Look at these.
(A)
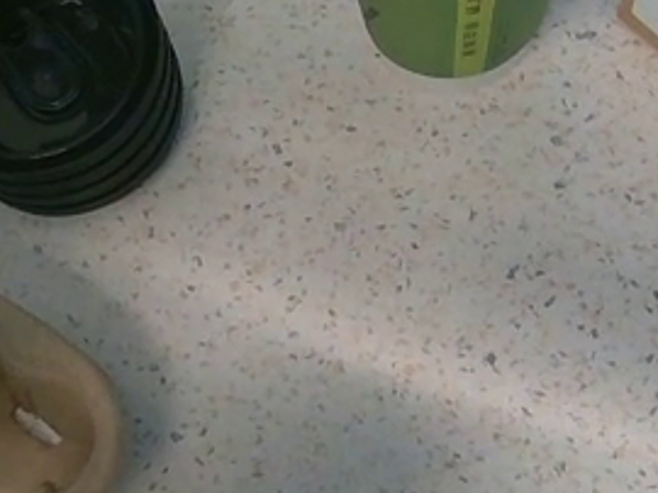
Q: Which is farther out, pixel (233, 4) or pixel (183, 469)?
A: pixel (233, 4)
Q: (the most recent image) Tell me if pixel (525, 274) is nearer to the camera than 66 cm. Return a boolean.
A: true
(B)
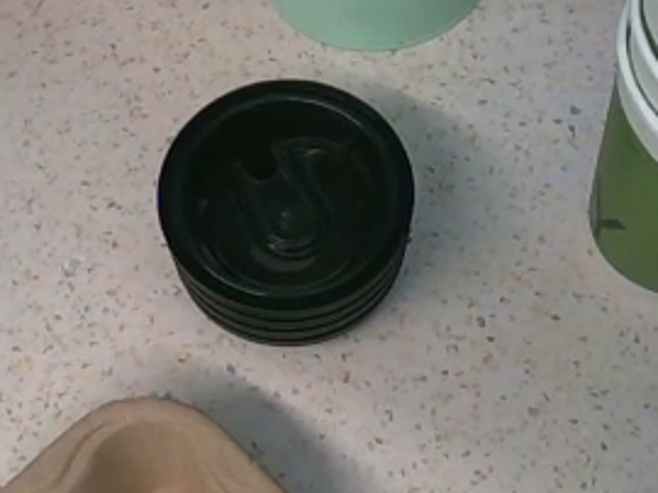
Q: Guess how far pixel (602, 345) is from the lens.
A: approx. 36.6 cm
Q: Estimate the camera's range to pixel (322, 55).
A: approx. 43.5 cm
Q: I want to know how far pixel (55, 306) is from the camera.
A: approx. 38.2 cm
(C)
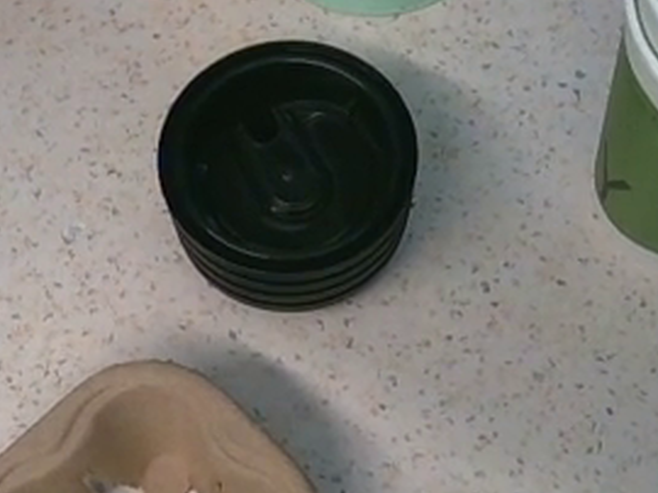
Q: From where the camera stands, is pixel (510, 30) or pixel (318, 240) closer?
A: pixel (318, 240)
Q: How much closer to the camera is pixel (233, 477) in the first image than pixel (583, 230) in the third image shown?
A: 6.2 cm
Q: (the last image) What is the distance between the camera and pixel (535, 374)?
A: approx. 35.2 cm
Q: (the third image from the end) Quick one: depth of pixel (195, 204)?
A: approx. 35.7 cm
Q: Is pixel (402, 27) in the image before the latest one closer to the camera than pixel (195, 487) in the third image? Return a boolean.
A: false
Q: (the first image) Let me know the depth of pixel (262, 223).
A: approx. 35.2 cm
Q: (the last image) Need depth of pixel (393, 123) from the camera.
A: approx. 34.0 cm
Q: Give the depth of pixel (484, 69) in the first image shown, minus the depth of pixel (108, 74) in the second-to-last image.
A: -9.1 cm
